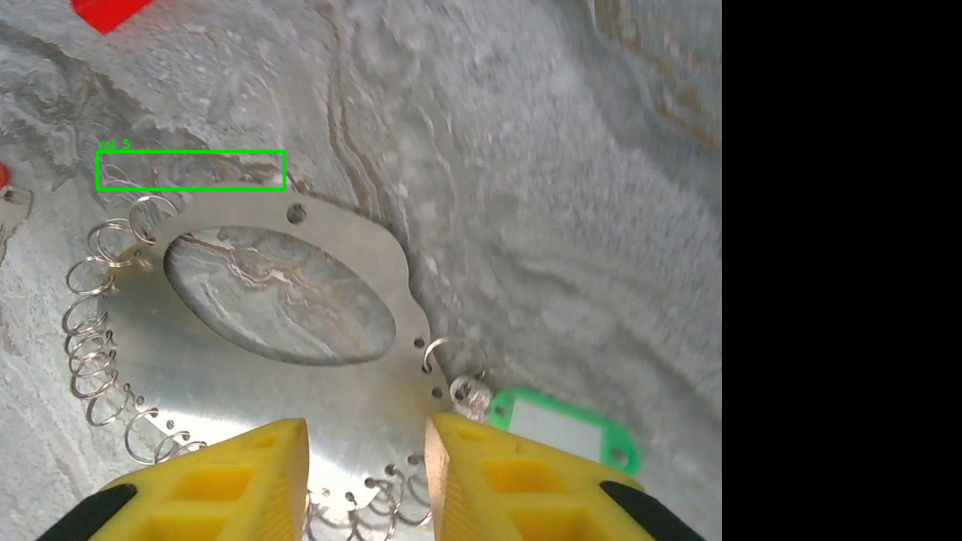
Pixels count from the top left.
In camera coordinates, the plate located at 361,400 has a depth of 0.18 m.
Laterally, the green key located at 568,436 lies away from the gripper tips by 0.07 m to the right.
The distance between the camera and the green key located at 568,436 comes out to 0.15 m.
